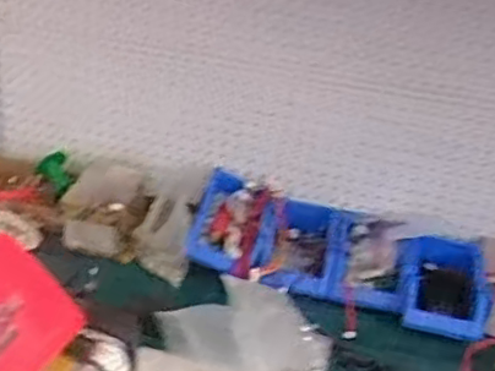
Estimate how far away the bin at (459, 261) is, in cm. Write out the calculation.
Opposite edges: (447, 238), (447, 338)
Actual size ≈ 16.3 cm
Size in the image = 338 − 238 = 100 px
Focal length ≈ 730 px
Depth = focal length × actual size / size in the image = 730 × 16.3 / 100 = 119.0 cm
